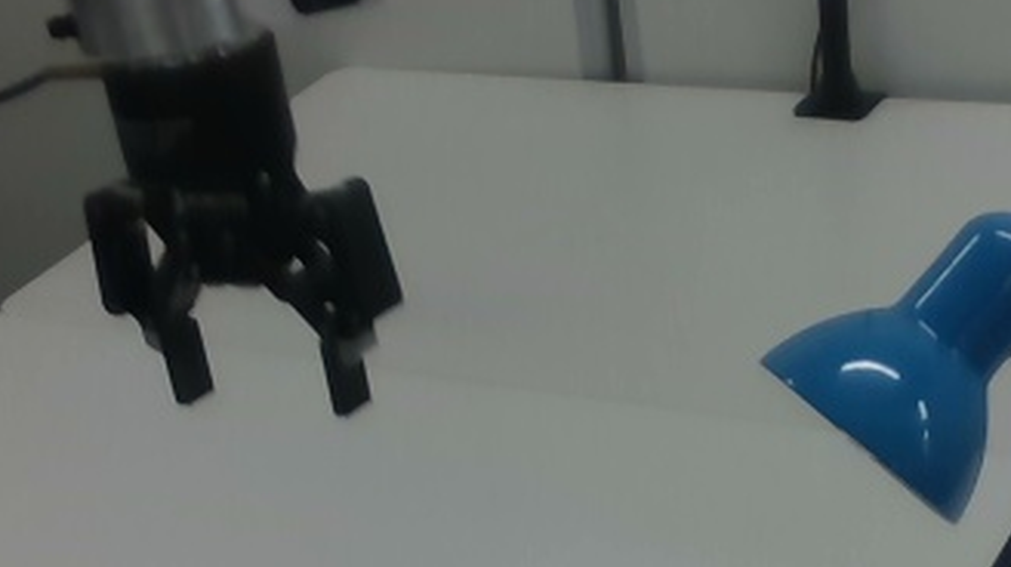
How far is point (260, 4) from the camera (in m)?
0.758
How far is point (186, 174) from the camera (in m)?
0.778
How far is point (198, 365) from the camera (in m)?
0.879
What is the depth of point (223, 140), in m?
0.775
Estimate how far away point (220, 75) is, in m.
0.765
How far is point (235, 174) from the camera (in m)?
0.781
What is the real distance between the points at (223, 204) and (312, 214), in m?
0.048
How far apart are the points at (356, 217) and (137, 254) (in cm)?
12.9
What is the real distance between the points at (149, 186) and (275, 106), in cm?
6.3
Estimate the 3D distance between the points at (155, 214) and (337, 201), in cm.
9.9
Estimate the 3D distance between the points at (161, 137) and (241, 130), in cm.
3.3
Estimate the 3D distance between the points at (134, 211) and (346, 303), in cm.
12.1
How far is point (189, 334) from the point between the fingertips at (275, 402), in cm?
5.4
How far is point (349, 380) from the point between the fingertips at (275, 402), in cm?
5.4
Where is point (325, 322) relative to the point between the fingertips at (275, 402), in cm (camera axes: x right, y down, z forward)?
3.0, -3.2, -5.4
